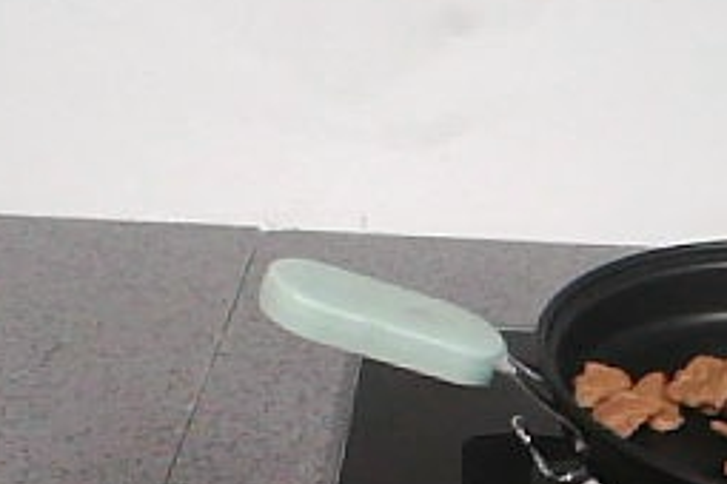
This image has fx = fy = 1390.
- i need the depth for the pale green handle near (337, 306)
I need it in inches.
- 13.6 inches
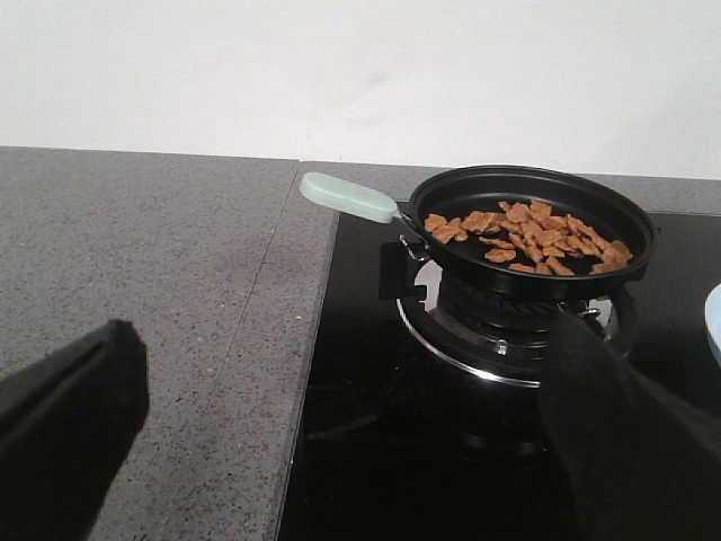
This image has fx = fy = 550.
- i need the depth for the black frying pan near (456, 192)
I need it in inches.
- 17.7 inches
